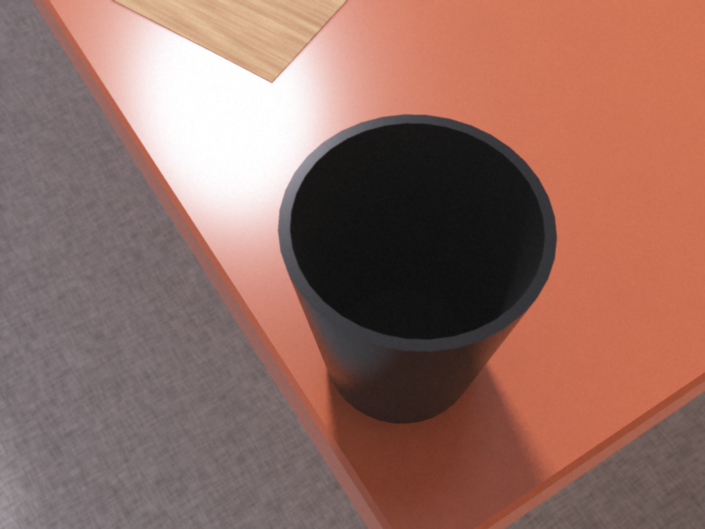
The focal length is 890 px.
(1) Order the spot at pixel (498, 395) and the spot at pixel (551, 253) by distance to the camera: which is closest?
Solution: spot at pixel (551, 253)
(2) which is nearer, the cup near (413, 257) or the spot at pixel (502, 148)
Solution: spot at pixel (502, 148)
(3) What depth would a depth sensor at the camera report for the spot at pixel (415, 180) in inches? Leave out the unit.
Solution: 10.0
